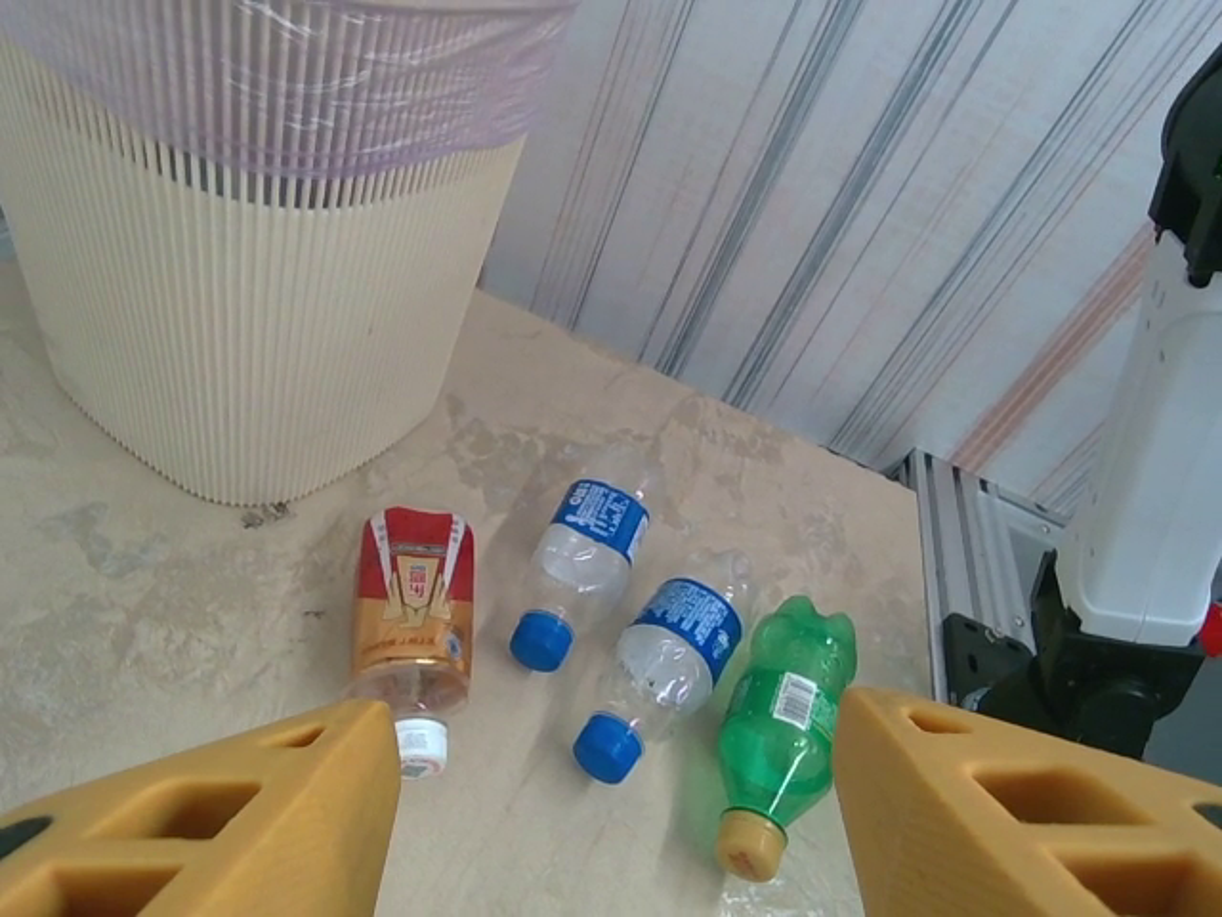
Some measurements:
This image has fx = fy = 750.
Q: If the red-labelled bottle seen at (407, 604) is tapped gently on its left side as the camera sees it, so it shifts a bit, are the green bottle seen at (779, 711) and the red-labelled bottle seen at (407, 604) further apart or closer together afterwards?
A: Closer together
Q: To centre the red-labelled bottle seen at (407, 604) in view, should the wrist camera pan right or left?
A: Left
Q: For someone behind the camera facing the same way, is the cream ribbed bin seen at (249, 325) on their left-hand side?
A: Yes
